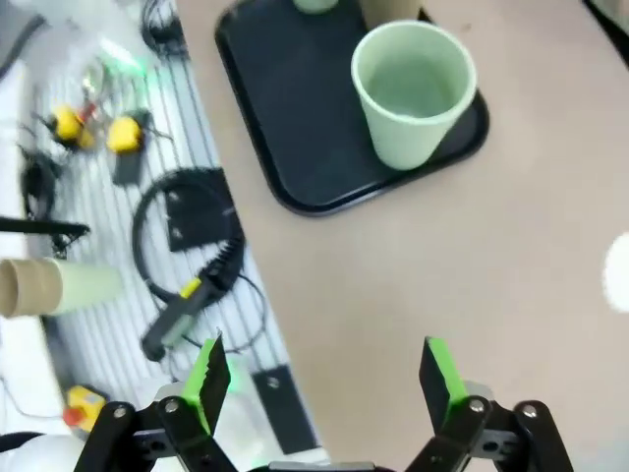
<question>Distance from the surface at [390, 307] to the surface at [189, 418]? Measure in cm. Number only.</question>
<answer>30.6</answer>
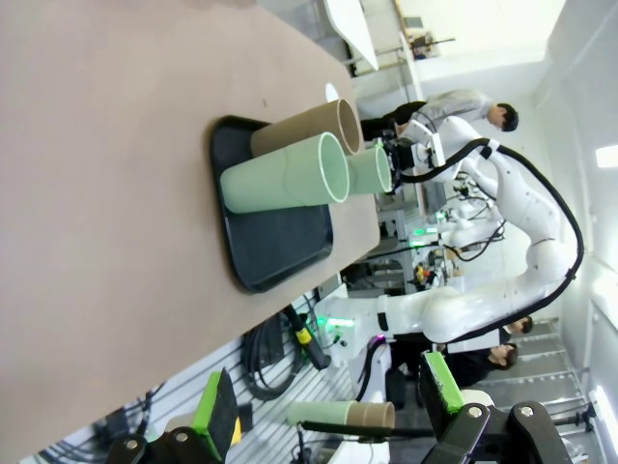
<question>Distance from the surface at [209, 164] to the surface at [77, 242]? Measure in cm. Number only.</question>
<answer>21.9</answer>
